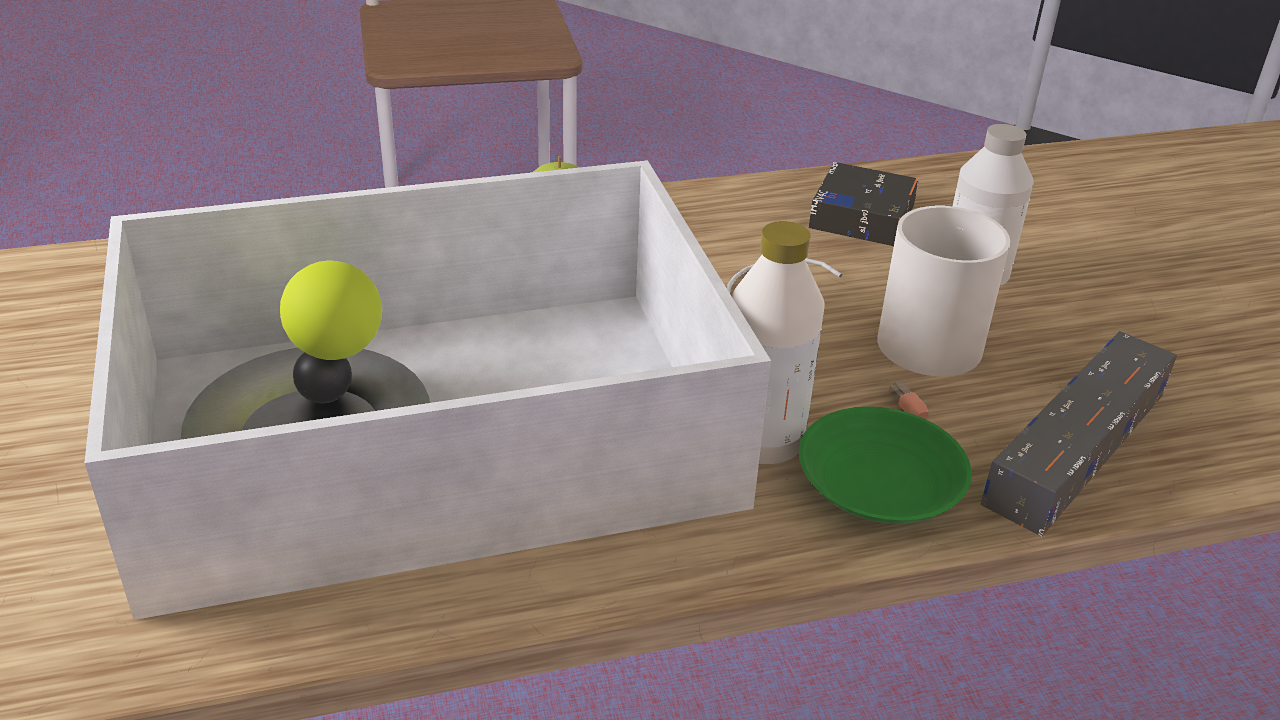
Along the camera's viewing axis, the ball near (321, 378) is 32.9 inches out.
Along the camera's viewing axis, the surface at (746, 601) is 29.0 inches out.
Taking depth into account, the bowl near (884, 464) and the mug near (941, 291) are 5.4 inches apart.
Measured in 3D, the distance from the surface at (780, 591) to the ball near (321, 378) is 13.4 inches.
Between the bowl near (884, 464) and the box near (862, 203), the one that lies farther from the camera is the box.
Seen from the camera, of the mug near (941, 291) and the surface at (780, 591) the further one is the mug near (941, 291).
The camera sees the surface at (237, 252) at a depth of 34.2 inches.
